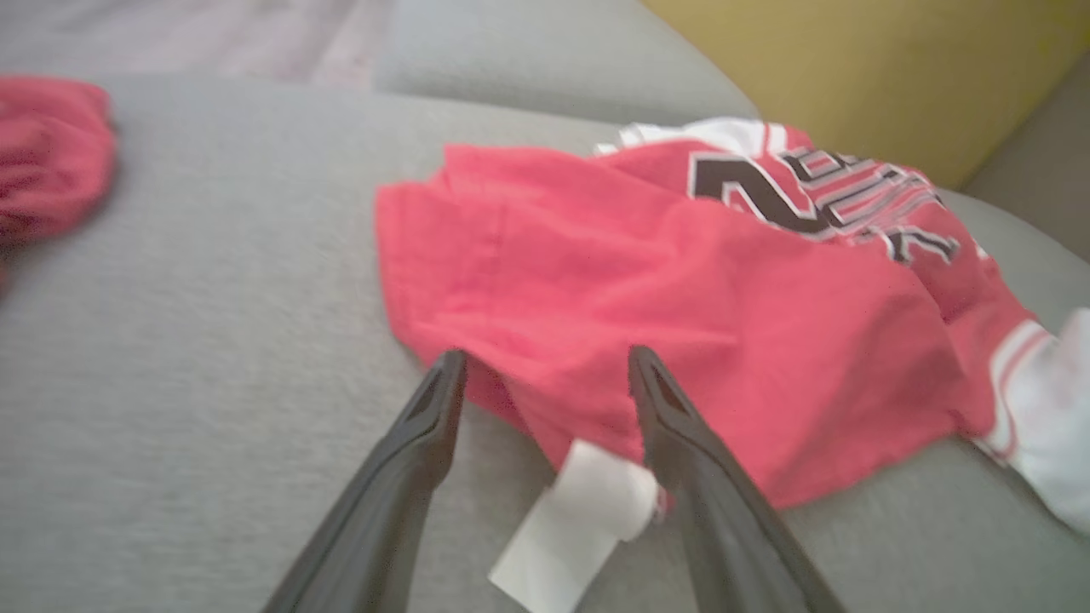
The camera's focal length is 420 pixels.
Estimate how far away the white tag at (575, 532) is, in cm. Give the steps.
Actual size ≈ 2.7 cm
Edge pixels: (534, 505), (609, 554)
Size in pixels = √((609 - 534)² + (554 - 505)²) = 90 px
Depth = focal length × actual size / size in pixels = 420 × 2.7 / 90 = 12.6 cm
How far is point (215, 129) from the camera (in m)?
0.238
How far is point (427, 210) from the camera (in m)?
0.166
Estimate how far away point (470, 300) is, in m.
0.160
